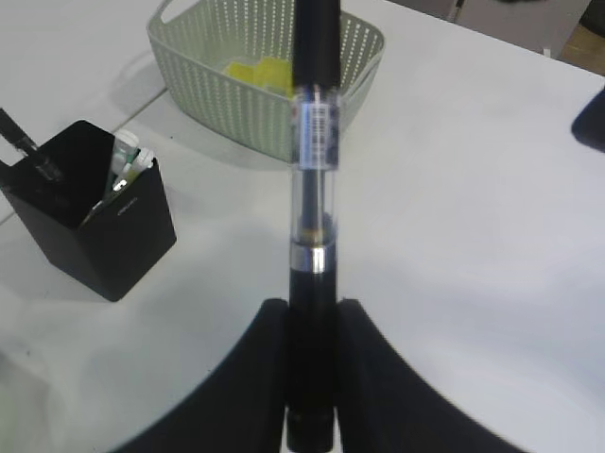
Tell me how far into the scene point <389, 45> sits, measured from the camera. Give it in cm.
61.3 cm.
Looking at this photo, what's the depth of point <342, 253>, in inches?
16.2 in.
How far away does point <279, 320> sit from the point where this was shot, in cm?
10.3 cm.
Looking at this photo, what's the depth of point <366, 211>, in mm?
441 mm.
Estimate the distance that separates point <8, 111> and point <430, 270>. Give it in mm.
453 mm.
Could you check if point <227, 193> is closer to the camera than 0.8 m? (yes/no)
Yes.
